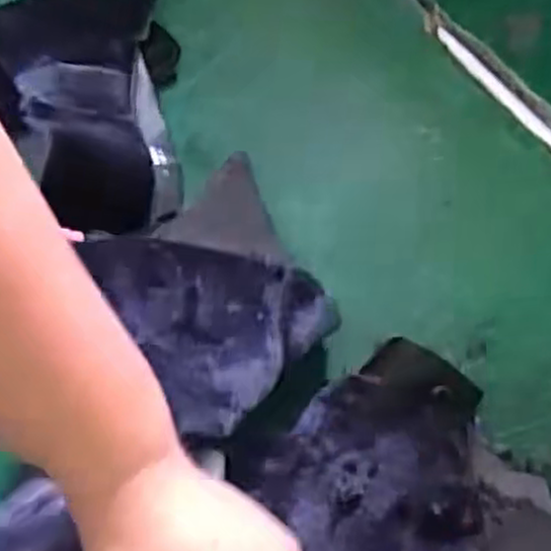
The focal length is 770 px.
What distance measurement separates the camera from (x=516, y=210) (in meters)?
0.673

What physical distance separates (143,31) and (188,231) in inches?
10.52

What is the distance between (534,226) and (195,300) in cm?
30.6

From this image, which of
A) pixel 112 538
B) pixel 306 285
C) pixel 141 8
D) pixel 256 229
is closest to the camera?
pixel 112 538

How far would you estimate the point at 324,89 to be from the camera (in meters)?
0.791

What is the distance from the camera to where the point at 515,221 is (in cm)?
66.6

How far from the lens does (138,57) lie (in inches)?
30.45

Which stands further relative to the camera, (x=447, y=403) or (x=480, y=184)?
(x=480, y=184)

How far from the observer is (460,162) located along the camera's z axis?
2.340ft

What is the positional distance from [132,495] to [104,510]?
0.035 feet

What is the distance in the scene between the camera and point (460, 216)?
2.219 ft

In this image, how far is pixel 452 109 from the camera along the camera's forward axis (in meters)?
0.758

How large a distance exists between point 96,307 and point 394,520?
28.6cm

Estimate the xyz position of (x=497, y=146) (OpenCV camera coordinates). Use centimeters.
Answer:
(21.6, -12.5, 72.7)

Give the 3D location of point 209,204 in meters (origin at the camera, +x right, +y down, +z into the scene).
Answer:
(-0.057, -0.063, 0.677)

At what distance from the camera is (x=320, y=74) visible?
0.801 m

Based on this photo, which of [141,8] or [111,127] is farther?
[141,8]

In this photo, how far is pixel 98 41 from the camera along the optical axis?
805 mm

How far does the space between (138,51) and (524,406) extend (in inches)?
19.80

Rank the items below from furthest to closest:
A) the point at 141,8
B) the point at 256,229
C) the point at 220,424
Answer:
the point at 141,8 → the point at 256,229 → the point at 220,424

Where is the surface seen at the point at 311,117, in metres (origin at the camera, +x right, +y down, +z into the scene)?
(0.037, -0.161, 0.777)

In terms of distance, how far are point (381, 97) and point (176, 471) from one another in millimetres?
552

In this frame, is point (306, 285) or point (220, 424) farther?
point (306, 285)
